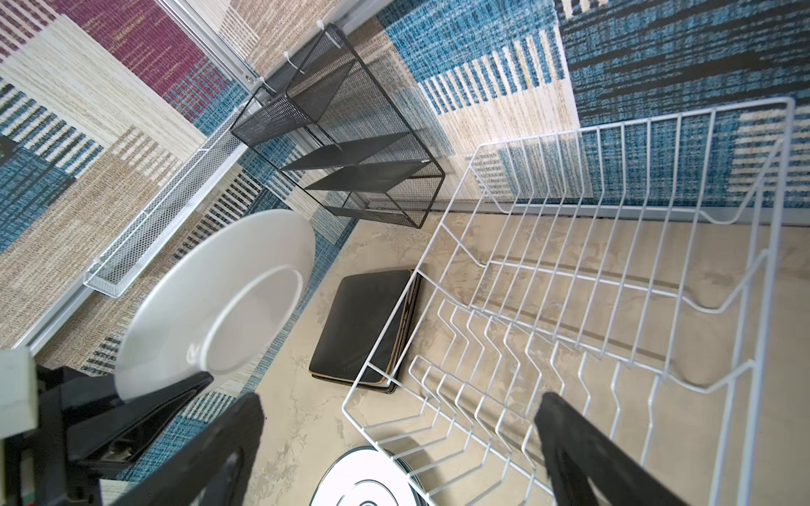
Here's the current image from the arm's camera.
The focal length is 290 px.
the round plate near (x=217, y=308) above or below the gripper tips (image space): above
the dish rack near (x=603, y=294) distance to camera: 36.6 centimeters
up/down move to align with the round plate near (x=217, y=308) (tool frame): down: 4.8 centimeters
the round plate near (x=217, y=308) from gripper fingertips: 18.6 centimeters
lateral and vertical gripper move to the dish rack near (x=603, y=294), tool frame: right: 26.4 centimeters / down: 12.5 centimeters
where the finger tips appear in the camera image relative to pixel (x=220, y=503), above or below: above
